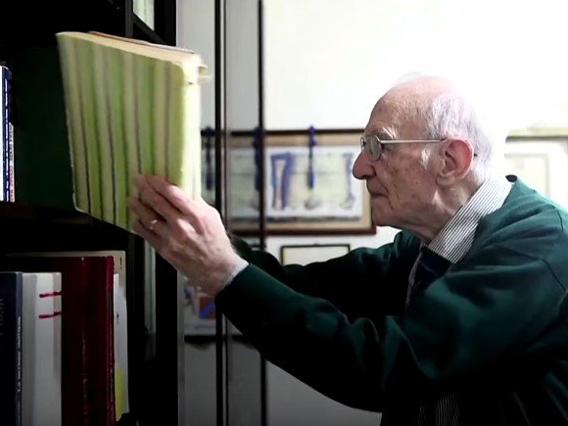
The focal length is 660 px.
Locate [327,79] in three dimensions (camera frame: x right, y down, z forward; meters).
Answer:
(0.14, -0.44, 2.16)

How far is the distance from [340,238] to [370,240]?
0.33 ft

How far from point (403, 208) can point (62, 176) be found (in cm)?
60

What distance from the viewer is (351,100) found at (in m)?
2.15

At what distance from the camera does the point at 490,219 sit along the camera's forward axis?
3.79 feet

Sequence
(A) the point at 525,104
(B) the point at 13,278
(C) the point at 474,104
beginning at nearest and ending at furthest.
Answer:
1. (B) the point at 13,278
2. (C) the point at 474,104
3. (A) the point at 525,104

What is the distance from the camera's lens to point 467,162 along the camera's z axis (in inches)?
46.9

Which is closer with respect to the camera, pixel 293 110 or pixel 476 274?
pixel 476 274

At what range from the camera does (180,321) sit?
61.8 inches

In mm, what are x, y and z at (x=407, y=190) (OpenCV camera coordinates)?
(230, -42, 1215)

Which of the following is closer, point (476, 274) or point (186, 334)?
point (476, 274)

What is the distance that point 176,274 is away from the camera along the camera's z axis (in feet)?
4.96

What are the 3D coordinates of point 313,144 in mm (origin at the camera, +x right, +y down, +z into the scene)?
(98, -224, 2149)

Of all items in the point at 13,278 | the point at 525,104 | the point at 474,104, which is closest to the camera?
the point at 13,278

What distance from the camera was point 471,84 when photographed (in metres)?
2.05

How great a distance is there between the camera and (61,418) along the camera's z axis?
101 cm

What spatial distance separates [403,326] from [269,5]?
148cm

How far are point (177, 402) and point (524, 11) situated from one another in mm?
1590

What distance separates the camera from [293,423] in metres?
2.18

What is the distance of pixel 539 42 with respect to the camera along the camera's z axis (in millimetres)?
2076

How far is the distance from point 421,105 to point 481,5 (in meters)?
1.09

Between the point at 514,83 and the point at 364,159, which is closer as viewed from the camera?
the point at 364,159

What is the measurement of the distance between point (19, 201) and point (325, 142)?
1.27 meters
